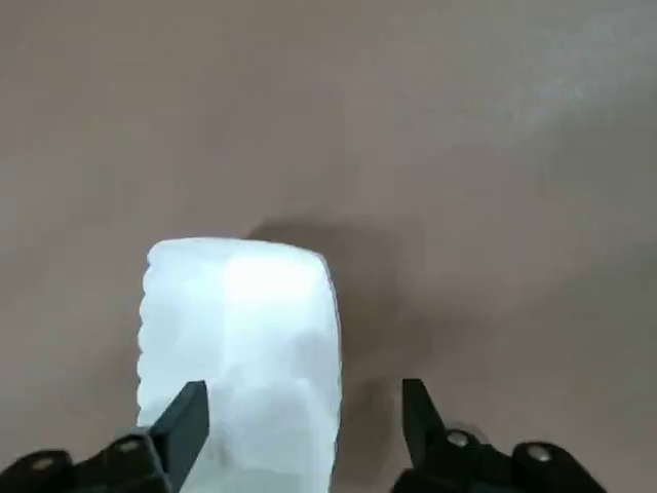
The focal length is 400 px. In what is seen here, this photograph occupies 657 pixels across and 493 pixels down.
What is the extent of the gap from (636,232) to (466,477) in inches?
5.41

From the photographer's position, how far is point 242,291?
5.83 inches

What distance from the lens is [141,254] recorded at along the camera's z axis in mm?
213

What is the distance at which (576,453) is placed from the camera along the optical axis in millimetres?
175

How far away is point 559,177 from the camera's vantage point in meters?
0.168

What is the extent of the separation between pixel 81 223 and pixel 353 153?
155 mm

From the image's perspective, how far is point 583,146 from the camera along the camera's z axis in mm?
165

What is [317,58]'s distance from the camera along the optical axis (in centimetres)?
18.6

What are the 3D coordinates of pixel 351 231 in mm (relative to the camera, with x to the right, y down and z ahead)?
(10, -8, 188)

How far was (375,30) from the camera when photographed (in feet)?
0.588

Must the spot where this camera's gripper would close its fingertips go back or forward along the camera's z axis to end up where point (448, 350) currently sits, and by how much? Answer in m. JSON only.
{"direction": "forward", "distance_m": 0.028}

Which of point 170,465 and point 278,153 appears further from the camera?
point 278,153

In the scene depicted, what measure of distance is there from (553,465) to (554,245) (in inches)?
4.20

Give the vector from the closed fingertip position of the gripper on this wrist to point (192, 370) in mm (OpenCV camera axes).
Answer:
(-45, -7, -1)

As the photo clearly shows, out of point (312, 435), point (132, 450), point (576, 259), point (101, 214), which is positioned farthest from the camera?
point (101, 214)

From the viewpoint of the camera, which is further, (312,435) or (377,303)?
(377,303)

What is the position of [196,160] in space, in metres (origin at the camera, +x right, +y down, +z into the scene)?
(-0.068, -0.045, 0.202)

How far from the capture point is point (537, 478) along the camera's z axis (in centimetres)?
8.6

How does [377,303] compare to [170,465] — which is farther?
[377,303]

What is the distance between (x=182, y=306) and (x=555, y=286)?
157 mm

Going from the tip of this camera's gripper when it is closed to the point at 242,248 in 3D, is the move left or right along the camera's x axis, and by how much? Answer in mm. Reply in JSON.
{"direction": "left", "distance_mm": 24}

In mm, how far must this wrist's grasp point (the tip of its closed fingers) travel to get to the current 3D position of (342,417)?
50

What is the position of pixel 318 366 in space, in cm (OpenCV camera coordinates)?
(-0.4, 4.4, 14.7)

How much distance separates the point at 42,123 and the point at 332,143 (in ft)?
0.540

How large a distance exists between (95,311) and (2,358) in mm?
74

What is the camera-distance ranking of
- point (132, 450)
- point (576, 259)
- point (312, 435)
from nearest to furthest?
point (132, 450) → point (312, 435) → point (576, 259)

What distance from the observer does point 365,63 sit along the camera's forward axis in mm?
181
